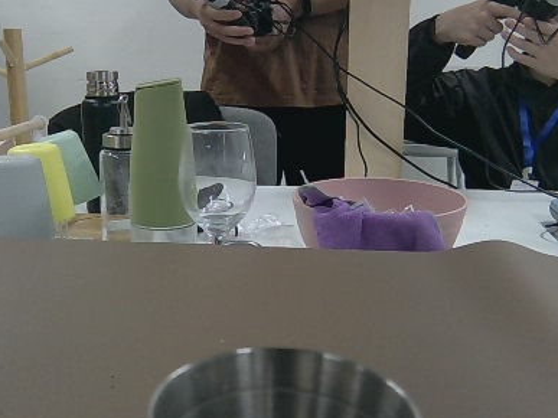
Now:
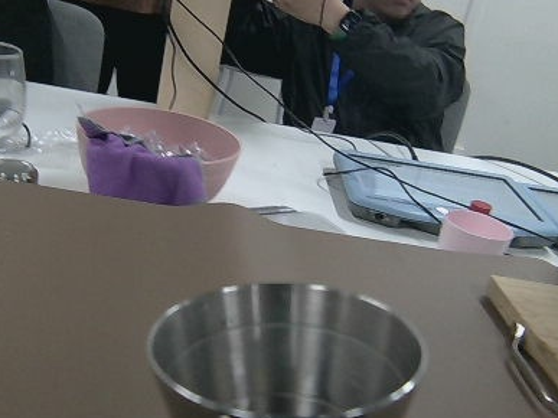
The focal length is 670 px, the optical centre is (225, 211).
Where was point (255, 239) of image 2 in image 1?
[540, 272]
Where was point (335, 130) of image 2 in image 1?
[538, 189]
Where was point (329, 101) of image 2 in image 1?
[526, 162]
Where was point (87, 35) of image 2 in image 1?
[260, 134]
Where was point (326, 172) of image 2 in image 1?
[547, 225]
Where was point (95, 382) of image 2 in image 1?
[447, 417]
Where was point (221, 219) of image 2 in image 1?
[491, 257]
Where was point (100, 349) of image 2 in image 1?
[433, 385]
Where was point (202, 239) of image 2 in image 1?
[482, 277]
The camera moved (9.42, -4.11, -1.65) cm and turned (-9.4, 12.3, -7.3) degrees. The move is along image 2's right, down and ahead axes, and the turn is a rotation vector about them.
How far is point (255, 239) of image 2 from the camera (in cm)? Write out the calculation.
Match in image 1: (540, 272)
Lens distortion: small
Corrected for the turn = (540, 272) rotated by (9.4, -12.3, 7.3) degrees = (375, 189)
Shift in x = 375 − 255 = 120 px
Pixels from centre = 375 − 225 = 150 px
Depth = (focal length × move right − pixels from centre × move ahead) / shift = (670 × 9.42 − 150 × (-1.65)) / 120 = (6311.4 − (-247.5)) / 120 = 6558.9 / 120 = 54.7 cm
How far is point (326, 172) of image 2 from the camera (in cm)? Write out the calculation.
Match in image 1: (547, 225)
Lens distortion: small
Corrected for the turn = (547, 225) rotated by (9.4, -12.3, 7.3) degrees = (388, 147)
Shift in x = 388 − 326 = 62 px
Pixels from centre = 388 − 225 = 163 px
Depth = (focal length × move right − pixels from centre × move ahead) / shift = (670 × 9.42 − 163 × (-1.65)) / 62 = (6311.4 − (-268.95)) / 62 = 6580.35 / 62 = 106.1 cm
